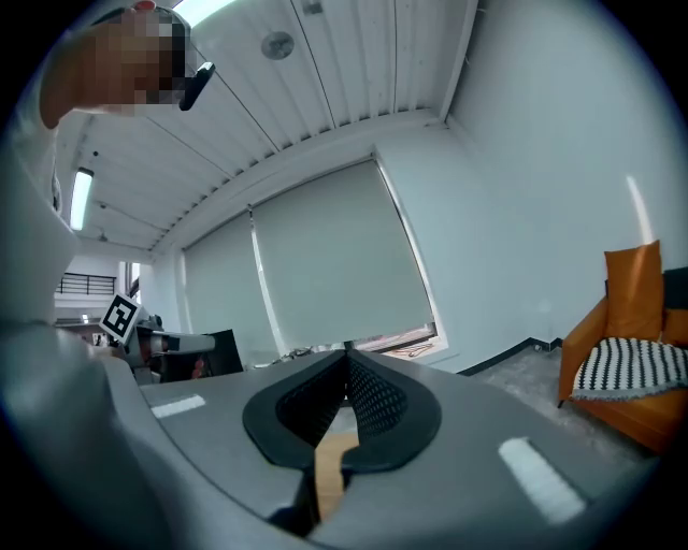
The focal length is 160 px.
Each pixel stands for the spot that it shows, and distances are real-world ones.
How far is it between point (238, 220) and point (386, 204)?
201.8 centimetres

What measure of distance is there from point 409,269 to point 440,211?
0.634 metres

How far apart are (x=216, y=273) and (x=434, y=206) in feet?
9.507

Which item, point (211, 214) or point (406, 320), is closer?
point (406, 320)

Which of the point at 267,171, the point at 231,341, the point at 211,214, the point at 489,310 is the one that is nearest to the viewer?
the point at 489,310

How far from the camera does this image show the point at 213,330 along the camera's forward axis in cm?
195.3

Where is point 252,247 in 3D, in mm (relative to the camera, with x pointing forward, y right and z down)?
(1929, -1229, -305)

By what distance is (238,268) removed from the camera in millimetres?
1944

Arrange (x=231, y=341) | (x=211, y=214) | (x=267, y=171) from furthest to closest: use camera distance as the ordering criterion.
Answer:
(x=211, y=214)
(x=267, y=171)
(x=231, y=341)

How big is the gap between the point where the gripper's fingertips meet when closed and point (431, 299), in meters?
1.539

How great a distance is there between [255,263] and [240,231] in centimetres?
56.9

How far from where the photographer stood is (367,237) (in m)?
1.638

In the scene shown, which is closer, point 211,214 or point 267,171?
point 267,171

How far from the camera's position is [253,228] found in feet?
6.421

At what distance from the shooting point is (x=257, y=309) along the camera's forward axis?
1844 mm

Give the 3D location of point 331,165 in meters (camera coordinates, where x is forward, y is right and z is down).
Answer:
(1.774, -0.178, -1.287)

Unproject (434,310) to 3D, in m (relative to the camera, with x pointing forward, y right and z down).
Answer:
(1.382, 0.830, 0.376)

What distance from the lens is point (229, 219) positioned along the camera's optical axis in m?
2.042

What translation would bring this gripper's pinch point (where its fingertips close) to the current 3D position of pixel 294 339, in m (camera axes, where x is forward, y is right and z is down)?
(1.594, -0.583, 0.729)

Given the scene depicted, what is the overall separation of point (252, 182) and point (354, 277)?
1.699 metres

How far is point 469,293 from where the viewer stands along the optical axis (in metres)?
1.231

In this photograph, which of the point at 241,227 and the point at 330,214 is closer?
the point at 330,214

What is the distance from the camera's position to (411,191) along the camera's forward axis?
4.650ft

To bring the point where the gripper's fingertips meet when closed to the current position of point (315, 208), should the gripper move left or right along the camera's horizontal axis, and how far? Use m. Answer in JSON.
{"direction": "left", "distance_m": 0.348}

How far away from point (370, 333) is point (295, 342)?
33.50 inches

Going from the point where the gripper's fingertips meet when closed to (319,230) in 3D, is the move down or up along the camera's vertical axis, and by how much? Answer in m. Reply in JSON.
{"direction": "up", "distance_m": 0.504}

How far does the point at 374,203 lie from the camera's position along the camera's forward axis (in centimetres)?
165.6
